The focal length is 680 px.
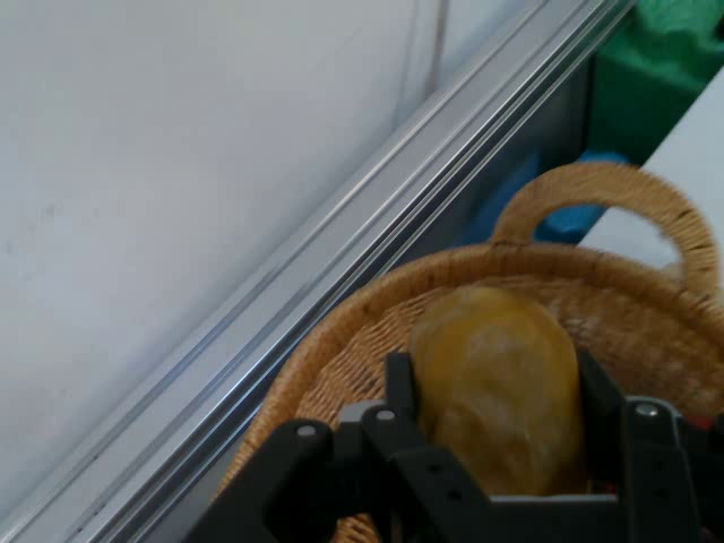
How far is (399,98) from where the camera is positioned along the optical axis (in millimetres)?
612

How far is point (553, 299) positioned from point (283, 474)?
0.29 m

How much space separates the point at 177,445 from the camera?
456mm

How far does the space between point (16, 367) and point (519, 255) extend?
12.33 inches

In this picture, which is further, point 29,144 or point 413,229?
point 413,229

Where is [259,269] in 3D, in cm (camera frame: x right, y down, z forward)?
(-8.0, -0.1, 53.2)

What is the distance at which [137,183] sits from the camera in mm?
436

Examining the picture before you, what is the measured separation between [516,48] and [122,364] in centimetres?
43.3

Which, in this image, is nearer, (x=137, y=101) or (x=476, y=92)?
(x=137, y=101)

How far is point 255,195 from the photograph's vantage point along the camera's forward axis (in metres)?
0.52

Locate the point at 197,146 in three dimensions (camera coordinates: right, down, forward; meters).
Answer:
(-0.111, -0.083, 0.459)

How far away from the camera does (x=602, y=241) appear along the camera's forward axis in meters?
0.49

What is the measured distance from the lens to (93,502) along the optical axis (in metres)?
0.45

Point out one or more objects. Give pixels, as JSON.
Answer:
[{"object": "potato", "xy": [498, 379]}]

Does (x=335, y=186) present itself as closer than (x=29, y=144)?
No

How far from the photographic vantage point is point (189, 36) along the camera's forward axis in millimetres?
415

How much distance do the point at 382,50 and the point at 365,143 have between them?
80 millimetres

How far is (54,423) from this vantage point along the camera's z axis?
469 millimetres
